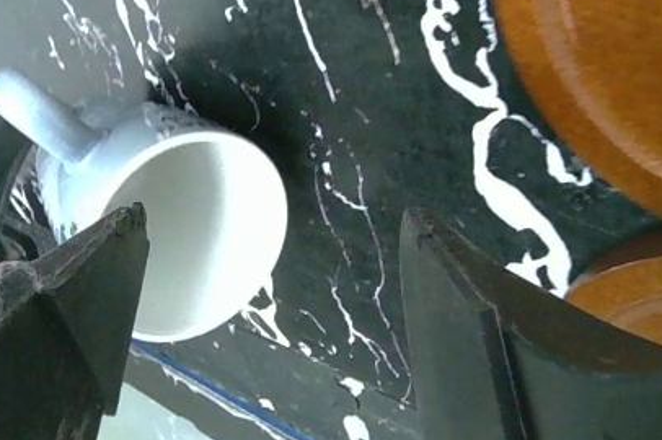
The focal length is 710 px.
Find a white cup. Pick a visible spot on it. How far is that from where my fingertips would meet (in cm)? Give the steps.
Where the fingertips would meet: at (267, 221), depth ≈ 14.9 cm
White cup: at (142, 154), depth ≈ 19.8 cm
Ahead = object depth − fingertip depth = 19.8 − 14.9 = 4.9 cm
Right of the fingertips ≈ -3.8 cm
Down from the fingertips ≈ -1.3 cm
Total distance = √(ahead² + right² + down²) = √(4.9² + (-3.8)² + (-1.3)²) = 6.3 cm
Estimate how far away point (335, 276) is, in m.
0.257
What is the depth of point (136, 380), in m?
0.473
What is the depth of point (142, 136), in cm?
20.6
